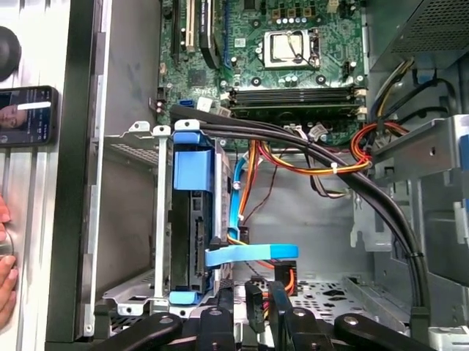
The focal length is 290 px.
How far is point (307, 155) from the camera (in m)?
0.28
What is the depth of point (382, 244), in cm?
26.7
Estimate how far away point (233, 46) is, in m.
0.35
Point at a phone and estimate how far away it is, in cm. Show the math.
Location: (28, 107)
Edge pixels: (29, 87), (29, 145)
Apparent size = 145 − 87 = 58 px
Actual size ≈ 7.8 cm
Depth = focal length × actual size / apparent size = 290 × 7.8 / 58 = 39.0 cm
